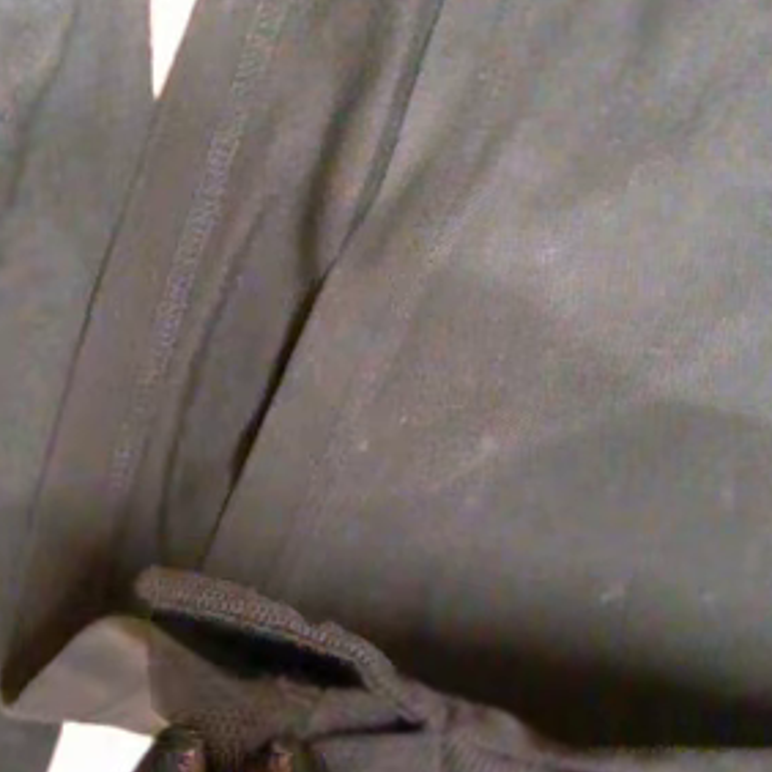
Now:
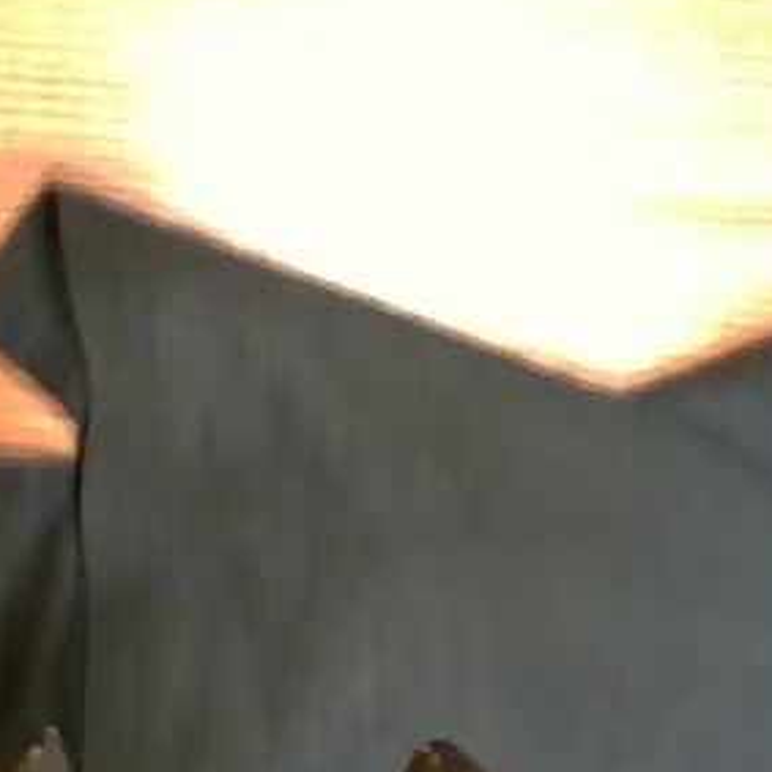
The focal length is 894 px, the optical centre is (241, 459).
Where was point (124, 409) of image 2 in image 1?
out of view
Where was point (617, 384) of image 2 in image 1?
out of view
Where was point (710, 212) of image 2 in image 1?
out of view
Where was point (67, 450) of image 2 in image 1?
out of view
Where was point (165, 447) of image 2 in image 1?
out of view
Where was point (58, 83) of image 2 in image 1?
out of view
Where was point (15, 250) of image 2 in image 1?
out of view
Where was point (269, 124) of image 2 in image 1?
out of view
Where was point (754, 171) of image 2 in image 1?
out of view
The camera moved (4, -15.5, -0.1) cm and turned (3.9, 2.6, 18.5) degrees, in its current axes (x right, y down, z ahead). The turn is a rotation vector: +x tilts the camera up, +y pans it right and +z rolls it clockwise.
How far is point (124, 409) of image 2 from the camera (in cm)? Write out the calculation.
Match in image 1: out of view, so can't triangulate
Depth: about 19.9 cm
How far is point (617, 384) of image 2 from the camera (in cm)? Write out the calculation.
Match in image 1: out of view, so can't triangulate
Depth: about 21.5 cm
